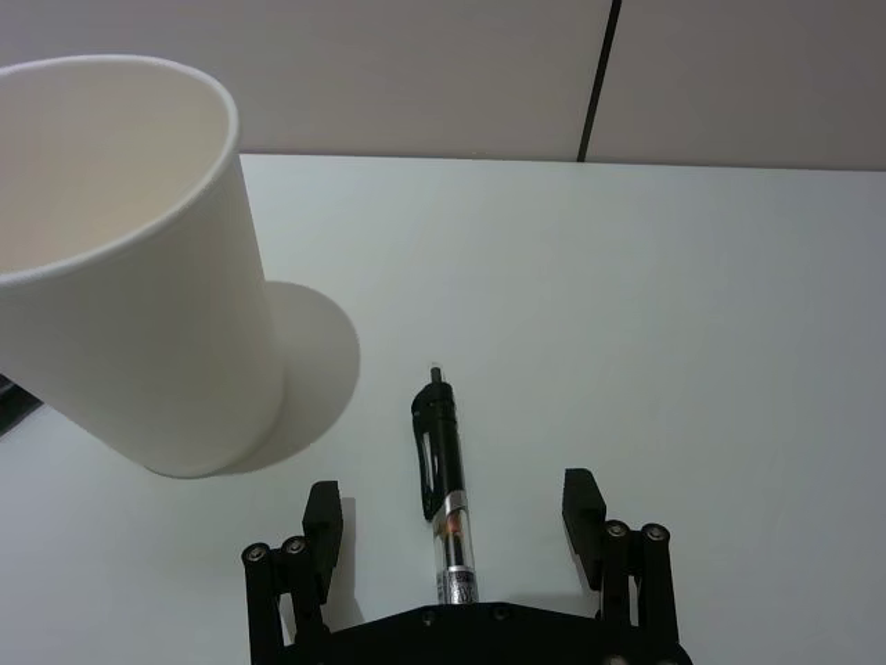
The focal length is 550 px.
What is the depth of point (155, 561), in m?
0.185
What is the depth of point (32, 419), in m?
0.210
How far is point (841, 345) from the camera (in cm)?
23.2
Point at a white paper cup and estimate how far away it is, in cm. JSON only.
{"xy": [133, 265], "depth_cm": 10.7}
